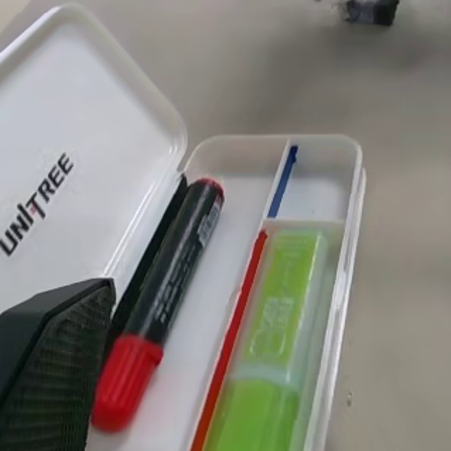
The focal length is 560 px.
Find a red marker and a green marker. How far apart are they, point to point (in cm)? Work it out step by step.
Red marker: pixel (161, 296), depth ≈ 22.6 cm
Green marker: pixel (270, 362), depth ≈ 19.7 cm
Difference in the image plane ≈ 4.9 cm
Depth difference = 22.6 - 19.7 = 2.9 cm
Straight-line distance = √(difference in the image plane² + depth difference²) = √(4.9² + 2.9²) = 5.7 cm
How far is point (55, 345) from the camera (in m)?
0.076
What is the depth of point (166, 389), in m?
0.214
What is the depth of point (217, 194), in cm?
26.8
